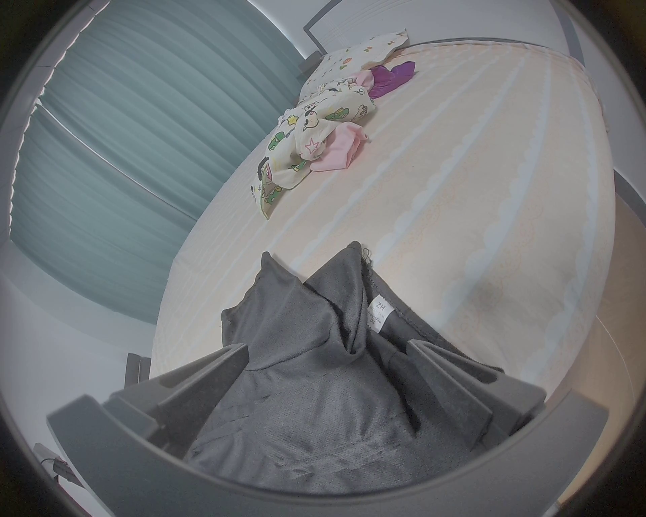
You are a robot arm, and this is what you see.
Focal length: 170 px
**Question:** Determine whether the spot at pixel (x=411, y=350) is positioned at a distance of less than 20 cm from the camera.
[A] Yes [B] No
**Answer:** [A] Yes

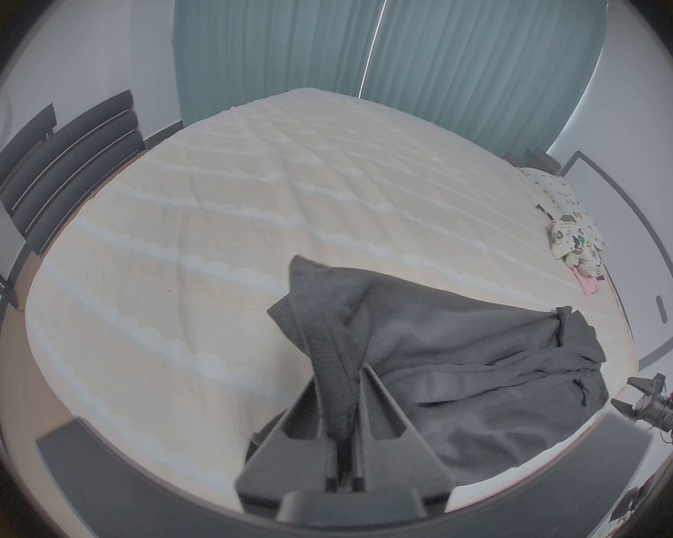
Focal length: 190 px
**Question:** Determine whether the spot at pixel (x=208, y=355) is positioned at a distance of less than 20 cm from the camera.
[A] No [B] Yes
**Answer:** [B] Yes

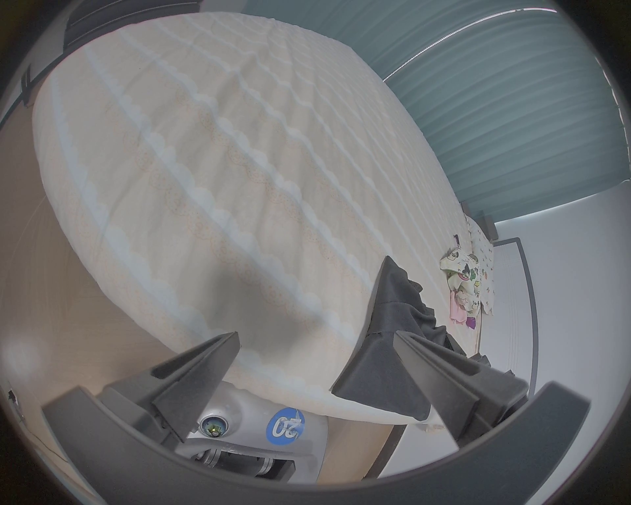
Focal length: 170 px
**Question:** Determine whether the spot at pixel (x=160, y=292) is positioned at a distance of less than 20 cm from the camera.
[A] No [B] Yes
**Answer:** [B] Yes

